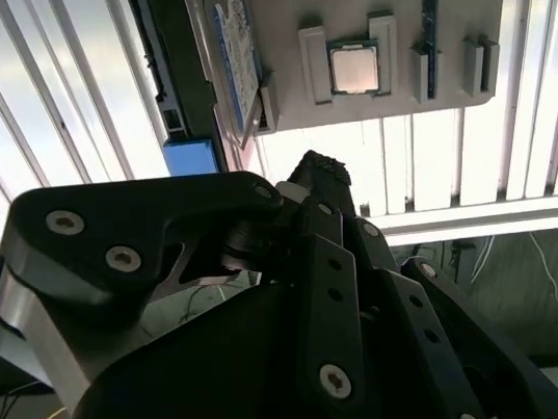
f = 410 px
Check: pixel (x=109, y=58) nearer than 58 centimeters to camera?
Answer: Yes
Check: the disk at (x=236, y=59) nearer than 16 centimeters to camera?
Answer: No
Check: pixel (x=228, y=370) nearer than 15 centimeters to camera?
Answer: Yes
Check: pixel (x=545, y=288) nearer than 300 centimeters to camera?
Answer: Yes
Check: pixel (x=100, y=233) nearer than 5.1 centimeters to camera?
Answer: No
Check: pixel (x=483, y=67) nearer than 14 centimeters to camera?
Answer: No
